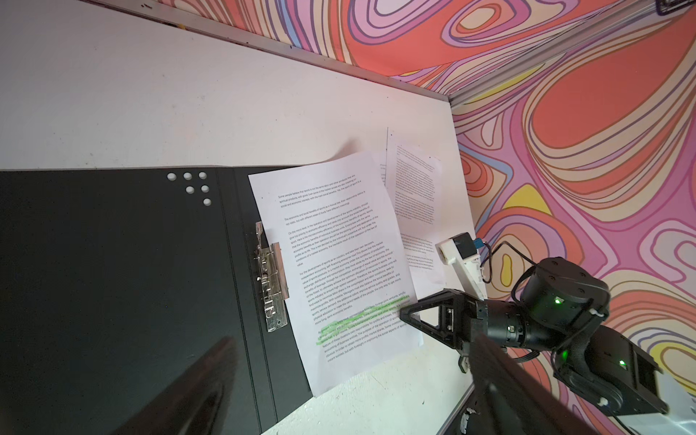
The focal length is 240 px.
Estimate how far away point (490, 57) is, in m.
0.601
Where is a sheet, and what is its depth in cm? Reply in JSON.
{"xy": [324, 206], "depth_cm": 39.4}
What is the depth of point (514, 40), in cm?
55.4
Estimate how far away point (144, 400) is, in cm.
23.2
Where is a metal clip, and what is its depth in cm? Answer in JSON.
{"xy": [269, 259], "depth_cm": 31.7}
